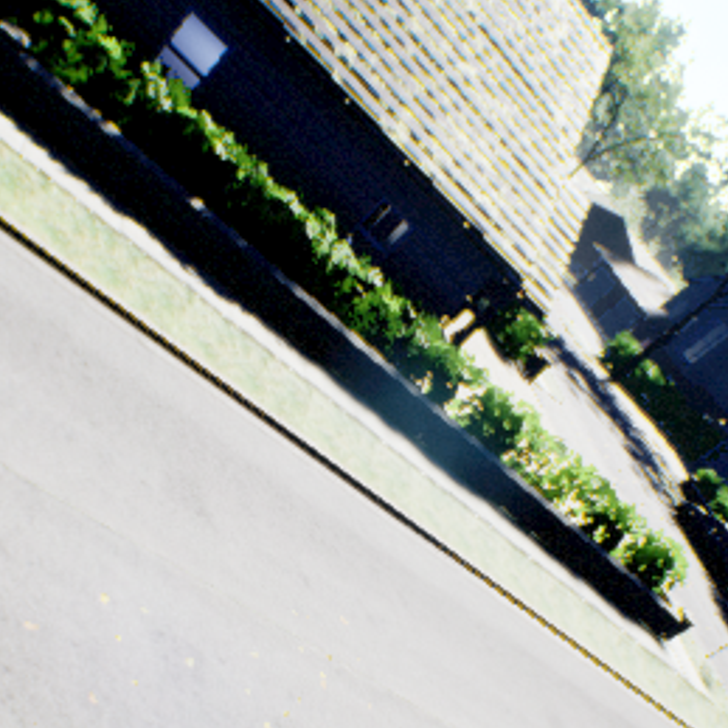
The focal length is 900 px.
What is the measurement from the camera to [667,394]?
59671 mm

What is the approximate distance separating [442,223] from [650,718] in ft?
37.4

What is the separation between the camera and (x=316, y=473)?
46.1ft

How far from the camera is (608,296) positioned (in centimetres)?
7772

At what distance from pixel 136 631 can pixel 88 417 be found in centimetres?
296

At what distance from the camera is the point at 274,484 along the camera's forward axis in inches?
499

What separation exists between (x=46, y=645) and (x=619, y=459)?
34.3 metres

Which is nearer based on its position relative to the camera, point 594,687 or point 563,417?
point 594,687

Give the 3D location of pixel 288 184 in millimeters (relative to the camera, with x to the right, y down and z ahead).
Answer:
(-1569, -3412, 19029)

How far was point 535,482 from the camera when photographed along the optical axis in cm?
2082

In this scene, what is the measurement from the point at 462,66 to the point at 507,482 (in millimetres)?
8694

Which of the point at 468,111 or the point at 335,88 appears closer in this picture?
the point at 335,88

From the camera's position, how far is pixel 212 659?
8.81m

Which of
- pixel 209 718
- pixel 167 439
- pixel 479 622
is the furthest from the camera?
pixel 479 622

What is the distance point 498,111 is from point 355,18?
4.01m

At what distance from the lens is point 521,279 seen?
2064 centimetres

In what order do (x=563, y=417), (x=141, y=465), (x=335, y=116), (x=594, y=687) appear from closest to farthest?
(x=141, y=465) → (x=594, y=687) → (x=335, y=116) → (x=563, y=417)

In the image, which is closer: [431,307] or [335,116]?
[335,116]

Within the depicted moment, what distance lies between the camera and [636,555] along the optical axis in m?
22.5

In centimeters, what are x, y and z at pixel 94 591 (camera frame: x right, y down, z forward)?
(-258, 218, 820)

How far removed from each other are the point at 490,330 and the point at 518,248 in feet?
48.6

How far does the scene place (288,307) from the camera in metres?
17.0

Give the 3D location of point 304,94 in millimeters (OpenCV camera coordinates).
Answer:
(-1166, -4864, 18229)
